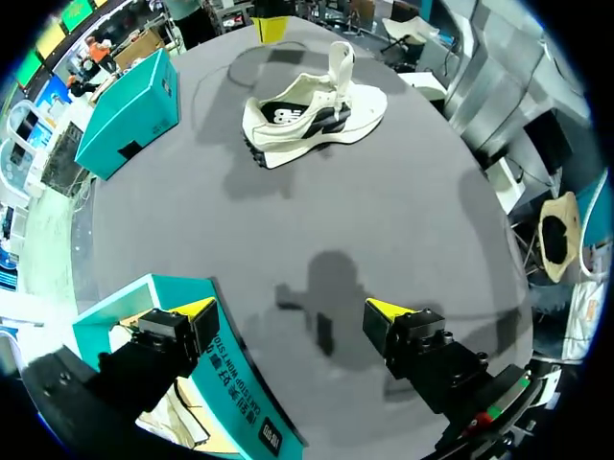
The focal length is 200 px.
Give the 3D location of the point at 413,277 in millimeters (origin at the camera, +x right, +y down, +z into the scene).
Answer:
(178, 76, 282)

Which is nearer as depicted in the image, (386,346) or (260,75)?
(386,346)

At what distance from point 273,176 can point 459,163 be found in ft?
1.295

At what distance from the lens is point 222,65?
18.01 inches

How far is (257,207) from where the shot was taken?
1.065ft

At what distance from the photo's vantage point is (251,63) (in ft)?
1.453

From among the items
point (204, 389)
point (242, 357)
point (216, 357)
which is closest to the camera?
point (204, 389)

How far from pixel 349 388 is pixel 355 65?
0.738 m

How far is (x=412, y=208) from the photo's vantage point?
30.9 cm

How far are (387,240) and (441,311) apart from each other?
165 mm

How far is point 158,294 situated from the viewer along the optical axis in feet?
0.532

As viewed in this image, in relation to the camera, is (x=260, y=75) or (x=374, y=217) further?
(x=260, y=75)

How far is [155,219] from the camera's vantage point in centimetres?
33.3

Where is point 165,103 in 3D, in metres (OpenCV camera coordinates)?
(-0.320, -0.299, 0.330)

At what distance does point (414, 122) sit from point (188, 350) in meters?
0.511

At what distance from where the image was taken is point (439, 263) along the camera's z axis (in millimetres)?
283

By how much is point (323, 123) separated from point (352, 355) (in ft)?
1.190

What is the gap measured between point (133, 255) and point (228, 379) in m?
0.318

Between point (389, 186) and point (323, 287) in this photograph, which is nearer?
point (323, 287)

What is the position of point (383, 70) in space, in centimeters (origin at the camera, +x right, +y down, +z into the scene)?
(23.5, -45.4, 41.0)

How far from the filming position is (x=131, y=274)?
0.307 m

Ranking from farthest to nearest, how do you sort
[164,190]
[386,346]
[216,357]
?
1. [164,190]
2. [216,357]
3. [386,346]

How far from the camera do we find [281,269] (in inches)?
11.74
